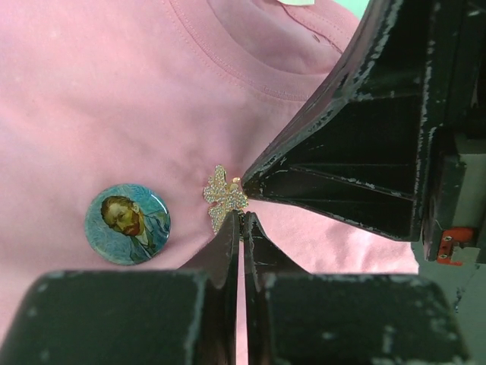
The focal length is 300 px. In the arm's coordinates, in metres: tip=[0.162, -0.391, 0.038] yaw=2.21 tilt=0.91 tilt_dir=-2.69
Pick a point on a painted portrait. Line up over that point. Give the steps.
Painted portrait: at (128, 223)
Going straight down, the gripper lands at: (233, 215)
Gap right in the image ≈ -0.057 m
Gap up in the image ≈ -0.003 m
Image right, in the arm's axes = (cos(yaw), sin(yaw)) = (cos(2.21), sin(2.21)) = (-0.597, 0.803)
Image up, in the arm's axes = (-sin(yaw), cos(yaw)) = (-0.803, -0.597)
Move = gap right · image right + gap up · image up = -0.057 · (-0.597, 0.803) + (-0.003) · (-0.803, -0.597) = (0.036, -0.044) m
Goal = tip + move = (0.162, -0.391) + (0.036, -0.044) = (0.198, -0.435) m
Length of the move = √(0.036² + (-0.044)²) = 0.057 m
Lined up before the move (within 0.02 m)? 0.057 ≥ 0.02, so no
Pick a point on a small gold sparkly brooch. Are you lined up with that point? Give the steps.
Small gold sparkly brooch: at (225, 198)
Going straight down, the gripper lands at: (233, 215)
Gap right in the image ≈ -0.005 m
Gap up in the image ≈ 0.010 m
Image right, in the arm's axes = (cos(yaw), sin(yaw)) = (cos(2.21), sin(2.21)) = (-0.597, 0.803)
Image up, in the arm's axes = (-sin(yaw), cos(yaw)) = (-0.803, -0.597)
Move = gap right · image right + gap up · image up = -0.005 · (-0.597, 0.803) + 0.010 · (-0.803, -0.597) = (-0.005, -0.010) m
Goal = tip + move = (0.162, -0.391) + (-0.005, -0.010) = (0.157, -0.401) m
Length of the move = √((-0.005)² + (-0.010)²) = 0.011 m
Lined up (within 0.02 m)? 0.011 < 0.02, so yes
